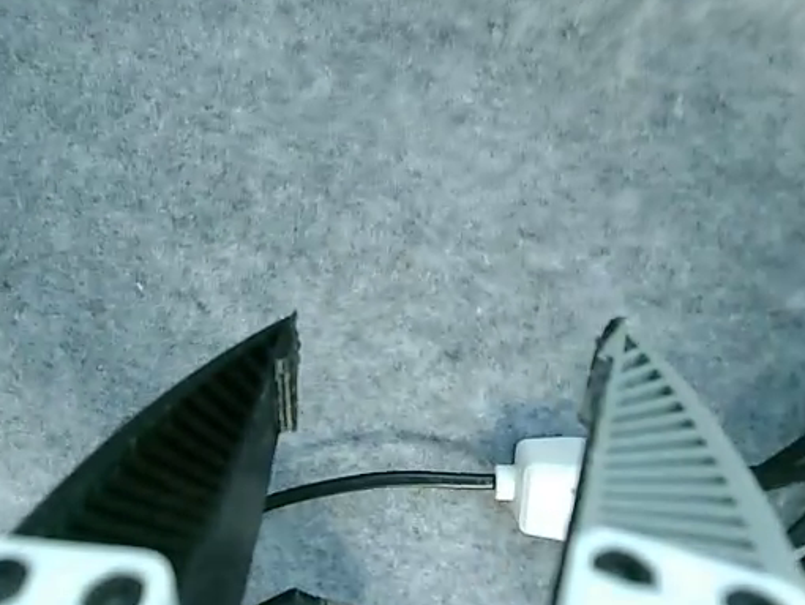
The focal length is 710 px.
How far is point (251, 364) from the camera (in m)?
0.119
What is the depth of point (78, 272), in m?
0.268
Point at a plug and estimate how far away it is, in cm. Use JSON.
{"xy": [540, 480], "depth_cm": 23.4}
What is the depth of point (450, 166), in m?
0.231
